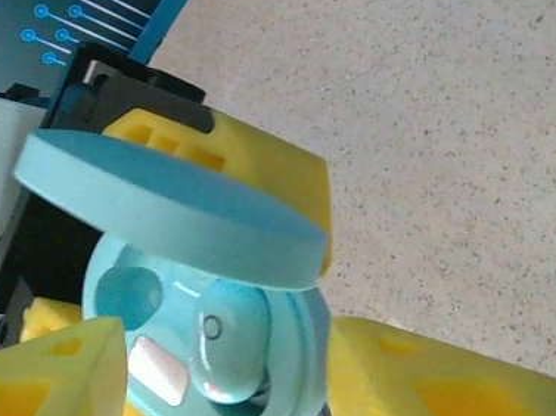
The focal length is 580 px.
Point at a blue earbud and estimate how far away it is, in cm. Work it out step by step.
Pixel: (233, 317)
Edge pixels: (197, 339), (268, 347)
Span in the image = √((268 - 197)² + (347 - 339)²) = 71 px
True span ≈ 1.3 cm
Distance from the camera = focal length · true span / span in the image = 580 · 1.3 / 71 = 10.6 cm
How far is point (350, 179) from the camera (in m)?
0.46
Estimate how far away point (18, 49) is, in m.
0.75
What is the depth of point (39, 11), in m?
0.73
